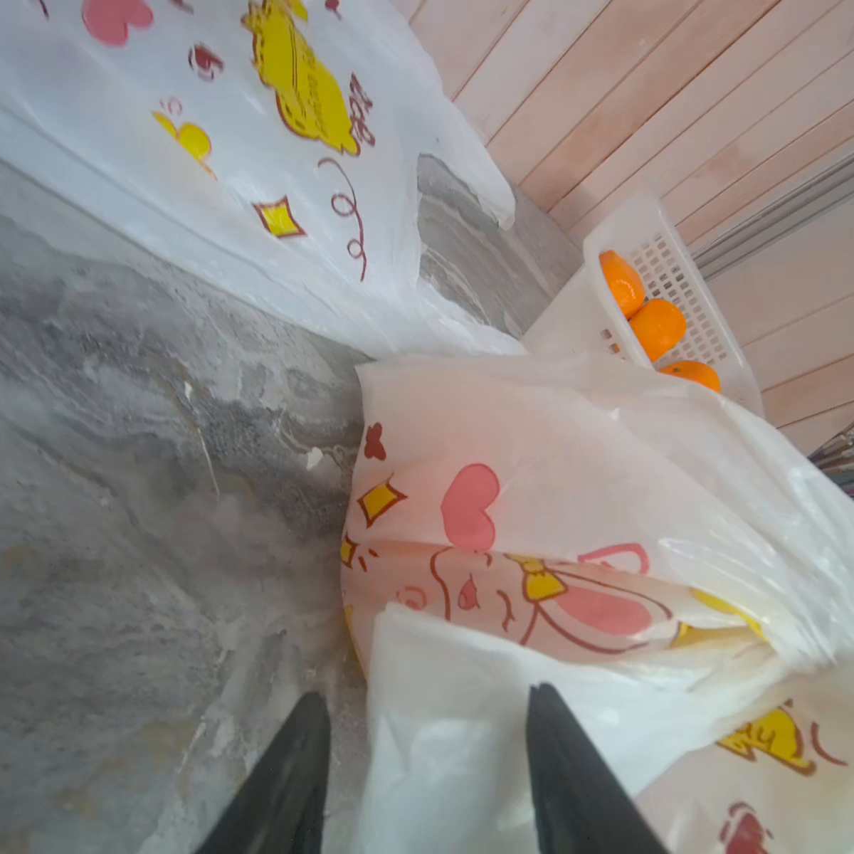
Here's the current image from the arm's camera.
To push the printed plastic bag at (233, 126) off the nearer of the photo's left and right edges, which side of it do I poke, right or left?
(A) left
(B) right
(B)
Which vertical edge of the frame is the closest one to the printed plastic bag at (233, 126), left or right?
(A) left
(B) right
(A)
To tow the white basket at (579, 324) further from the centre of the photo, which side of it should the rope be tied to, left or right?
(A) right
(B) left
(A)
